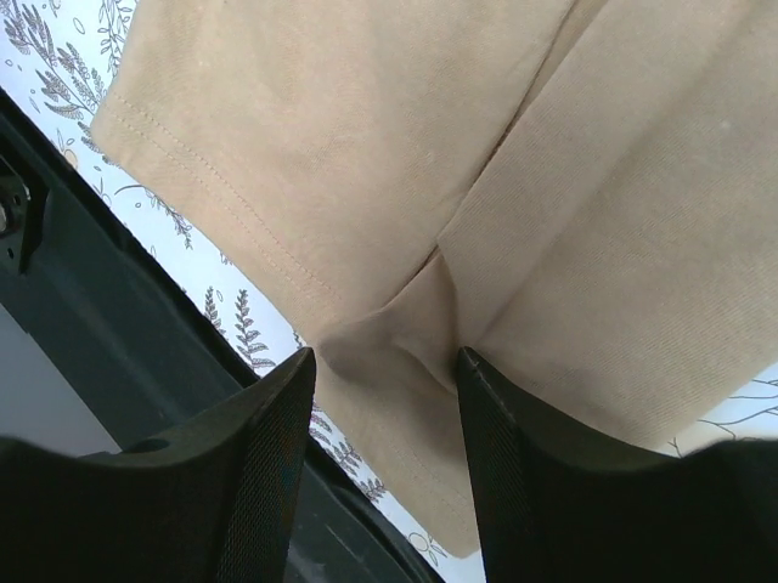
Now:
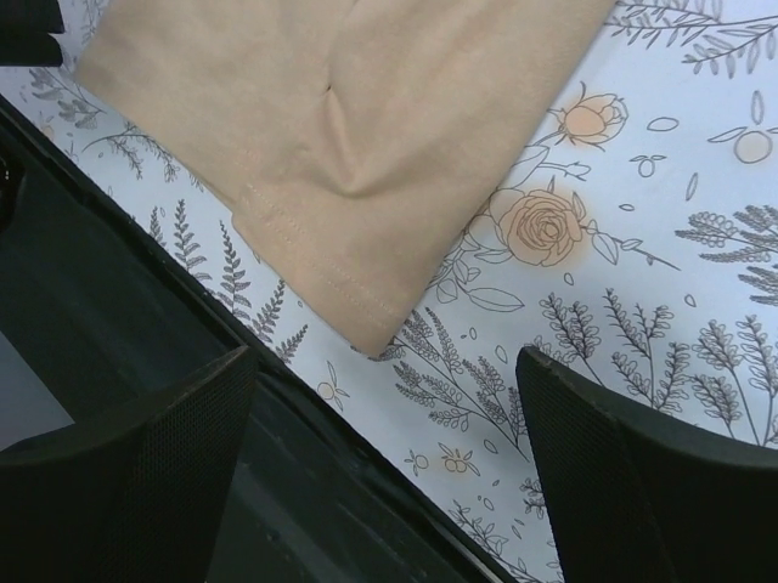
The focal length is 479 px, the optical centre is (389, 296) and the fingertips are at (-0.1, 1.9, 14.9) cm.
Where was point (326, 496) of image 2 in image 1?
out of view
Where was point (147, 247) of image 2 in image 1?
[203, 325]
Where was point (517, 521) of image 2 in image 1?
out of view
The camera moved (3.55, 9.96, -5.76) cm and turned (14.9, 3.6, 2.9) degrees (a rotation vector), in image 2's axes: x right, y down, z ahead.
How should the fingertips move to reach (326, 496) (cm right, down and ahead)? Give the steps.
Same point in image 1: out of view, so can't triangulate
Depth by eye ≈ 22.1 cm
Right of the camera = (x - centre x) · depth / focal length = (326 - 389) · 22.1 / 479 = -2.9 cm
Down from the camera = (y - centre y) · depth / focal length = (496 - 296) · 22.1 / 479 = 9.2 cm
Offset = (right, down, depth) - fingertips = (-2.9, 9.2, 22.1) - (-0.1, 1.9, 14.9) = (-2.8, 7.3, 7.2) cm
If I closed now, would that point be between the fingertips? no
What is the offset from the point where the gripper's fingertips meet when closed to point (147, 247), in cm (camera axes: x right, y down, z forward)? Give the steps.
Same point in image 1: (203, 325)
Lens distortion: small
Corrected for the turn = (203, 325) rotated by (-14.9, -3.6, -2.9) degrees = (161, 469)
Disparity in y = 469 - 247 = 222 px
Pixels from centre = 469 - 296 = 173 px
Depth = (focal length · move down - pixels from centre · move ahead) / disparity = (479 · 9.96 - 173 · (-5.76)) / 222 = (4770.84 - (-996.48)) / 222 = 5767.32 / 222 = 26.0 cm
Right of the camera = (x - centre x) · depth / focal length = (147 - 389) · 26.0 / 479 = -13.1 cm
Down from the camera = (y - centre y) · depth / focal length = (247 - 296) · 26.0 / 479 = -2.7 cm
Offset = (right, down, depth) - fingertips = (-13.1, -2.7, 26.0) - (-0.1, 1.9, 14.9) = (-13.0, -4.6, 11.1) cm
If I closed now, would that point be between the fingertips? no
